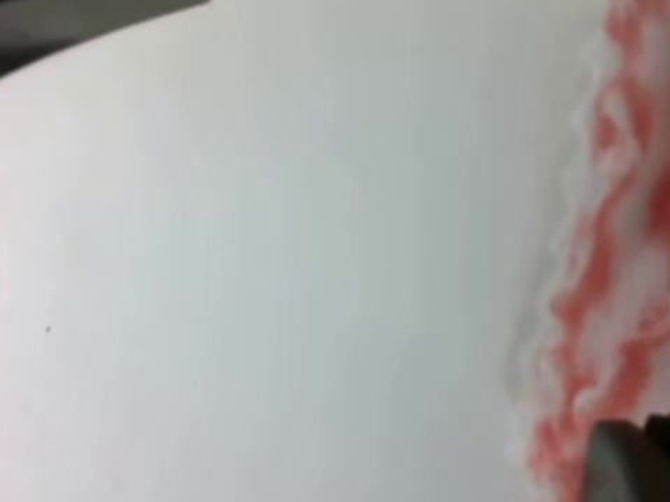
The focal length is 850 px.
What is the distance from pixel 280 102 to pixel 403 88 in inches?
0.94

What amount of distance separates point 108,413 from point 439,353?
0.273ft

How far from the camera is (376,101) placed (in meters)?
0.15

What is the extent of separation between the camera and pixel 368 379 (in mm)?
161

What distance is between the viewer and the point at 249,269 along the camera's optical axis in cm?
16.7

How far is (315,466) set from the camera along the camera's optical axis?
0.17 m

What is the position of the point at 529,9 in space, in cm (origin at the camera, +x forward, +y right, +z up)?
(13.6, 3.0, 3.7)

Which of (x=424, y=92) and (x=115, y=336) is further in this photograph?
(x=115, y=336)

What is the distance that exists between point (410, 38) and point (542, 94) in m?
0.02

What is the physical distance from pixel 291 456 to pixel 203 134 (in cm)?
6.7

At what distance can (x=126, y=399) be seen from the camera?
0.19 m

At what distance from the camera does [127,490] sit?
0.20 metres

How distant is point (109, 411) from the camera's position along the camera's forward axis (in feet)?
0.63

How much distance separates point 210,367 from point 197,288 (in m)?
0.02

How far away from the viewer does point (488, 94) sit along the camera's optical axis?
14.2 centimetres

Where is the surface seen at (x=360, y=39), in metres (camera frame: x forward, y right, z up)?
(0.148, 0.004, 0.036)

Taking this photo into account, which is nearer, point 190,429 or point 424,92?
point 424,92

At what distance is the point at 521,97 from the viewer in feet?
0.46

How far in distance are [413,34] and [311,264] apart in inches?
1.79

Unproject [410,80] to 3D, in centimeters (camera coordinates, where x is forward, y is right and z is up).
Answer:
(14.6, 1.3, 2.9)
